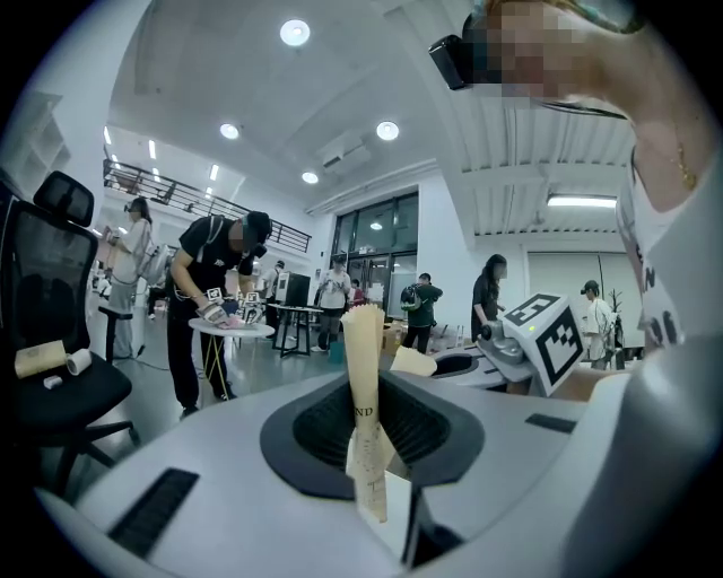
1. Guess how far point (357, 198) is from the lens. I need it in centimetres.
Approximately 532.6 cm.
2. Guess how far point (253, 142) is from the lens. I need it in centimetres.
Approximately 368.0 cm.
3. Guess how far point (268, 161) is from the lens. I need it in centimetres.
Approximately 447.7 cm.
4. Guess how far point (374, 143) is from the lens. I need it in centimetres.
Approximately 381.2 cm.
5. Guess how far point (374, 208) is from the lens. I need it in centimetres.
Approximately 543.2 cm.
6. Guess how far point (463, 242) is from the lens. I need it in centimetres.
Approximately 333.3 cm.
